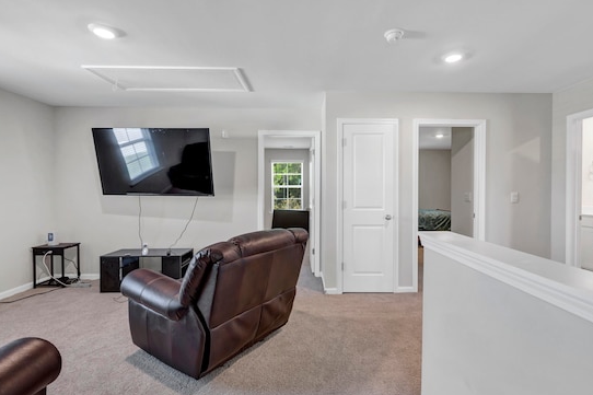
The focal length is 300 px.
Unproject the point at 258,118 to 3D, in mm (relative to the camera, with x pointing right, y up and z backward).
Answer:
(-519, 1109, -4242)

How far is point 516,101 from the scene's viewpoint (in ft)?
11.1

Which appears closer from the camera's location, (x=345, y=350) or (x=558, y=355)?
(x=558, y=355)

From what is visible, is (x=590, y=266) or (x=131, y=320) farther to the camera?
(x=590, y=266)

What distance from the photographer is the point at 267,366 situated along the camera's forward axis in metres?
2.07

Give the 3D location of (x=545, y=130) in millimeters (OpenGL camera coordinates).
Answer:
(2928, 785, -3368)

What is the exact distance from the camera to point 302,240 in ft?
7.73

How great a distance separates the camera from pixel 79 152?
4.28 meters

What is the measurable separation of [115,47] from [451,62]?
112 inches

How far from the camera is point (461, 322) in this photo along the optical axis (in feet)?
4.13

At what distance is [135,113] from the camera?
4.26m

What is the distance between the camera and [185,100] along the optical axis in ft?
12.8

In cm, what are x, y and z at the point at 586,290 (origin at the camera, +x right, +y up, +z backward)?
(69, -22, -68)

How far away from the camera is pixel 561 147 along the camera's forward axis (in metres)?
3.24

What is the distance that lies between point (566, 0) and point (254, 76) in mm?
2436

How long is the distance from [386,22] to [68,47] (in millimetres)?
2492

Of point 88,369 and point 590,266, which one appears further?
point 590,266

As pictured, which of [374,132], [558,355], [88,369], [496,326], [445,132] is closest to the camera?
[558,355]

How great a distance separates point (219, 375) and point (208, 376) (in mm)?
68

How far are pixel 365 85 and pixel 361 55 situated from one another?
0.77 metres

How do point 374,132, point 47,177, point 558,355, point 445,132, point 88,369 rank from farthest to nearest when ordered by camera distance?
point 445,132
point 47,177
point 374,132
point 88,369
point 558,355

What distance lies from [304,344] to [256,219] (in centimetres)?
221

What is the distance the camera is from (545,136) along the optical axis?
11.1 ft
